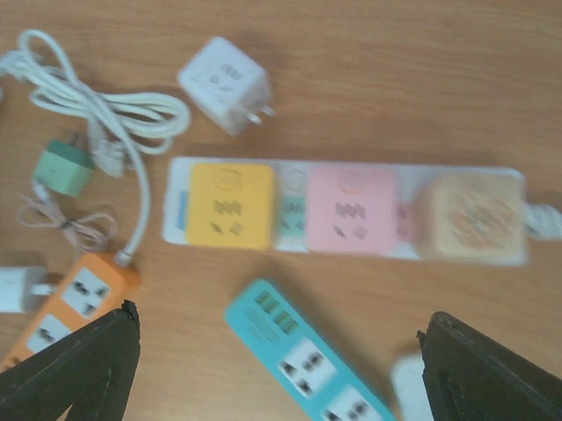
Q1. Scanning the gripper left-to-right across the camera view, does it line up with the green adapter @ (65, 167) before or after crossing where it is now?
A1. before

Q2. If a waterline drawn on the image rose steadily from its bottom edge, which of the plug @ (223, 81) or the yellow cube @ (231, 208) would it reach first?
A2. the yellow cube

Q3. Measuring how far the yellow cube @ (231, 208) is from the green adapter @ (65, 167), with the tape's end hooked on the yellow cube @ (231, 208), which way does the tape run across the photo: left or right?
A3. left

